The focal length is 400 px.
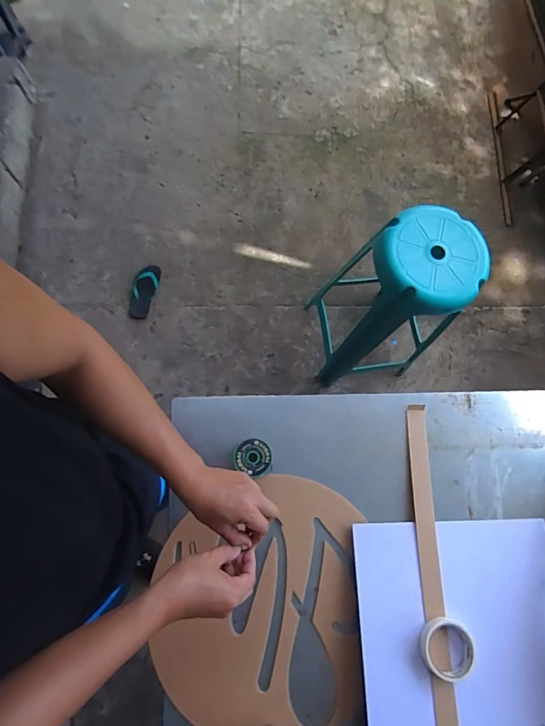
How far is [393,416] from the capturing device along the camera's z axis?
0.84 meters

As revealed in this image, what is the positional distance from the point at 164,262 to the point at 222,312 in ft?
1.04

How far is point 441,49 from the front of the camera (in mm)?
2061

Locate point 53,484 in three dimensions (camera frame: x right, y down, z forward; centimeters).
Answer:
(-19.0, 10.6, 34.9)

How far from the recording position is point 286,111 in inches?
73.77

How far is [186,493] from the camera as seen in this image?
53.2 centimetres

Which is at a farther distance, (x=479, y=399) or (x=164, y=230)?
(x=164, y=230)

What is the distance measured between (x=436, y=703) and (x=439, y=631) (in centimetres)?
10.4

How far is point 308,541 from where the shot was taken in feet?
2.52

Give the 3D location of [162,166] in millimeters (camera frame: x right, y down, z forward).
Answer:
(-475, -849, 1741)

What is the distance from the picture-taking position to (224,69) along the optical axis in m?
1.88

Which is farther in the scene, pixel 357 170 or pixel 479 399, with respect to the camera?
pixel 357 170

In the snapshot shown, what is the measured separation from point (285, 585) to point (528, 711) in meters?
0.46

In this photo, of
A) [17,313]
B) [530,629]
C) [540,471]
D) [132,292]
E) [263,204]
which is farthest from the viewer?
[263,204]

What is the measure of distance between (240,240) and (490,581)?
1.46m

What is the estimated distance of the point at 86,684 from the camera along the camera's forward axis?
0.40m

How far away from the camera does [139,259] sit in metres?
1.63

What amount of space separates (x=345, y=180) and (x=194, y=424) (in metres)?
1.43

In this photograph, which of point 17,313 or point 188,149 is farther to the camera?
point 188,149

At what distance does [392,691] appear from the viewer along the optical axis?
27.04 inches

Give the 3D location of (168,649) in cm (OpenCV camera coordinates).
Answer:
(-19.2, 52.6, 74.0)

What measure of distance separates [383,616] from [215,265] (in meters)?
1.33

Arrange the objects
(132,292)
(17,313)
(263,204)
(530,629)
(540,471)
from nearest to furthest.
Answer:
(17,313), (530,629), (540,471), (132,292), (263,204)
